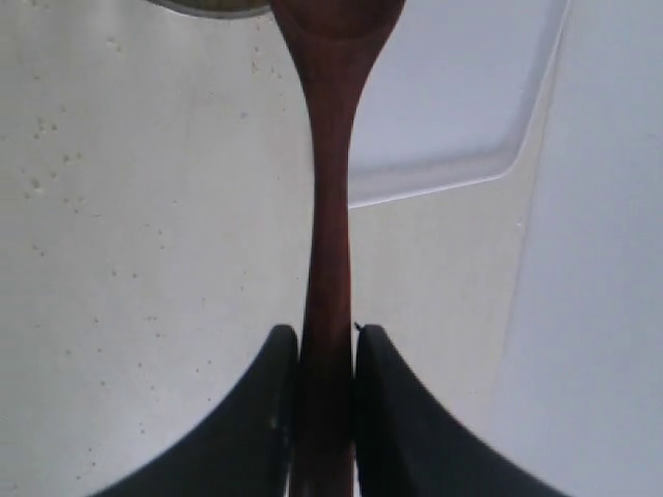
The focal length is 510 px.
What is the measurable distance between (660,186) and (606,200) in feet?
0.18

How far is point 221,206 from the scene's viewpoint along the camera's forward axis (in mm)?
307

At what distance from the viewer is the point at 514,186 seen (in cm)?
56.1

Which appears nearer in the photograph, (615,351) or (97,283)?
(97,283)

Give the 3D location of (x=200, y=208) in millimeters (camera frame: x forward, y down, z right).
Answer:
(298, -11, -75)

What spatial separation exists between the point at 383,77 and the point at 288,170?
0.10 meters

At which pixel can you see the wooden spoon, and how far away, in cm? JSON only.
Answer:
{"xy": [329, 207], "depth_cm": 10.7}

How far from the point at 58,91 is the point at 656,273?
54.4 cm

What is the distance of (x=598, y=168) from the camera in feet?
1.72

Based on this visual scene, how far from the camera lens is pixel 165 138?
10.47 inches

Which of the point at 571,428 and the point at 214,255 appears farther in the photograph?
the point at 571,428

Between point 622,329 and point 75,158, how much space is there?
1.890 ft

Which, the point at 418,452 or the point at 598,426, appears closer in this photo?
the point at 418,452

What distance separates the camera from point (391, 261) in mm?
457

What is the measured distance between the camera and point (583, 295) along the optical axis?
1.969 feet

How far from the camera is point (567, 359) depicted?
25.98 inches

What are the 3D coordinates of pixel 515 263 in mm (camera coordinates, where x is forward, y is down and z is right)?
(653, 47, 236)

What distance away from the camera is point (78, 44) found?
223 mm
